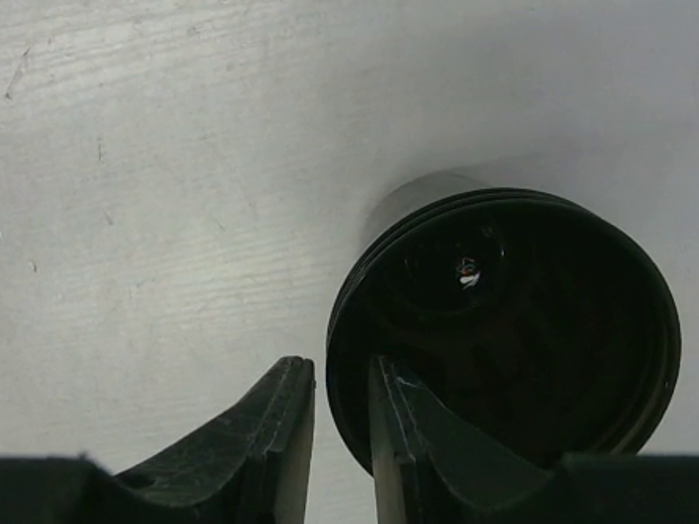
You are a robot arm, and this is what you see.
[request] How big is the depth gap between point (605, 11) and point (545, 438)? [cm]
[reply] About 4.5 centimetres.
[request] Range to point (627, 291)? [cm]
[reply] 17.2 centimetres or so.
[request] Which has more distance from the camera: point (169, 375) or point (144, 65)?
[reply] Point (169, 375), it's more distant.
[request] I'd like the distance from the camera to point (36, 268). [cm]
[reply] About 25.1 centimetres.
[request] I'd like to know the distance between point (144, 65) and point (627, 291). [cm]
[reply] 18.1 centimetres
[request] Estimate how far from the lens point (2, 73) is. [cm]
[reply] About 22.6 centimetres from the camera.
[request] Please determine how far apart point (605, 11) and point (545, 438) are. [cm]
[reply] Around 15.4 centimetres, point to point.
